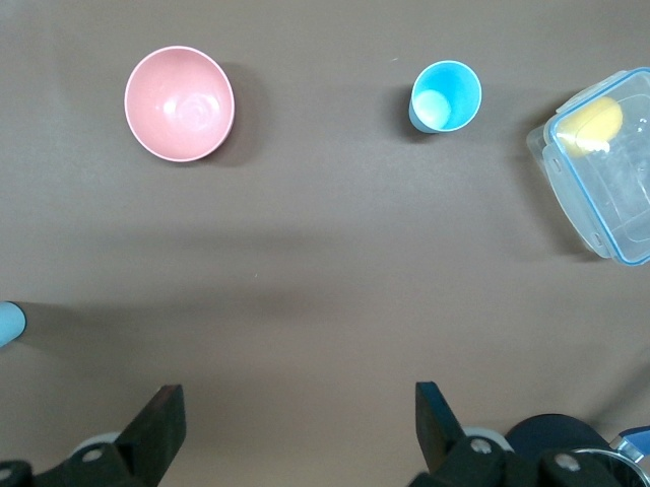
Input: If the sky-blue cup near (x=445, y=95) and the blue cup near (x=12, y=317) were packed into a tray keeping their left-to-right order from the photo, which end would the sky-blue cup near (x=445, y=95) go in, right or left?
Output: right
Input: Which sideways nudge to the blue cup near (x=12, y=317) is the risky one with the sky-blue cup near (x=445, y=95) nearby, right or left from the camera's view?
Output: right
